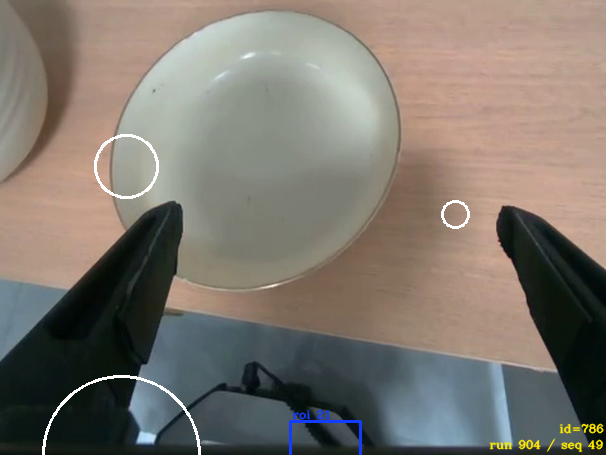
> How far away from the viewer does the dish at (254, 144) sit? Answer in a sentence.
Seen from the camera, the dish at (254, 144) lies at a depth of 232 mm.
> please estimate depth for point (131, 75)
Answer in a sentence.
From where the picture was taken, point (131, 75) is about 271 mm away.
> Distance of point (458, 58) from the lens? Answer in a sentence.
Point (458, 58) is at a depth of 224 mm.
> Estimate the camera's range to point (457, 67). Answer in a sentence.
The distance from the camera to point (457, 67) is 223 mm.
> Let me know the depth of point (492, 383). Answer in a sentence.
The estimated depth of point (492, 383) from the camera is 764 mm.
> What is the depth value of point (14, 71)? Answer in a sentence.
The range from the camera to point (14, 71) is 209 mm.
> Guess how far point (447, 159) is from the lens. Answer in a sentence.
Seen from the camera, point (447, 159) lies at a depth of 205 mm.
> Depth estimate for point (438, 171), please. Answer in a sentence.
The range from the camera to point (438, 171) is 204 mm.
